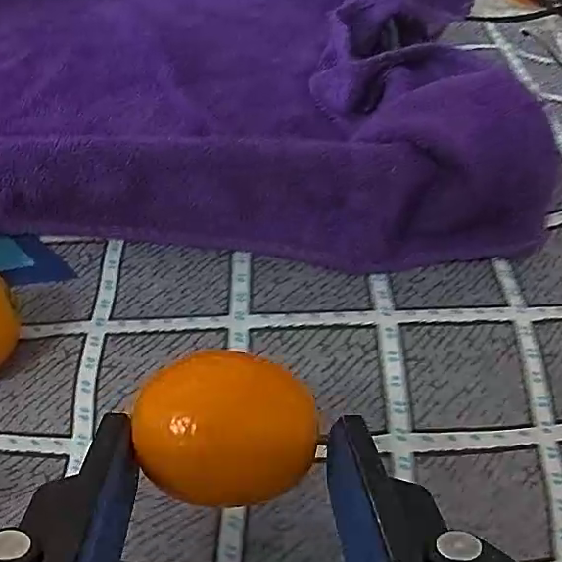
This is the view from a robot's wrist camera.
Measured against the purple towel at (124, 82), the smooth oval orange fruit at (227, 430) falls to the right in the image.
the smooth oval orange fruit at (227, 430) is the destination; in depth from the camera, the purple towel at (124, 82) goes closer
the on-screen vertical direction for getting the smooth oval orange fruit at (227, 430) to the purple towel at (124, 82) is up
